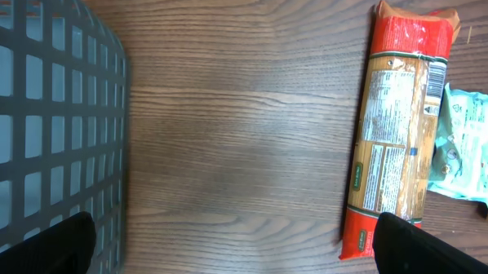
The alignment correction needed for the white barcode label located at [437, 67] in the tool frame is 22.9 cm right and 1.1 cm up.
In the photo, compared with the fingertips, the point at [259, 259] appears lower.
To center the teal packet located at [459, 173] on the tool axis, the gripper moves 25.6 cm right and 9.5 cm down.
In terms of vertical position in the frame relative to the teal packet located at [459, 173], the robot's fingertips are further down.
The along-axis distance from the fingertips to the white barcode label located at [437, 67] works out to 22.0 cm.
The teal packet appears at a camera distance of 29.1 cm.
